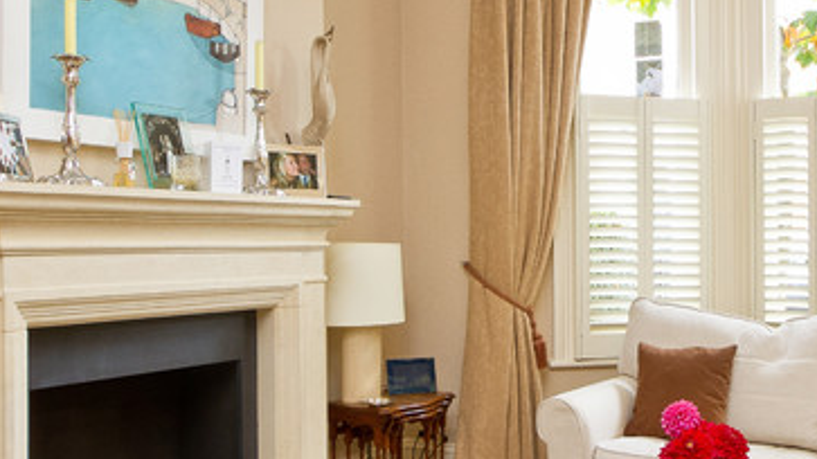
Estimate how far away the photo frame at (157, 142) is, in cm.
308.4
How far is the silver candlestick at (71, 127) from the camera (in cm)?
275.6
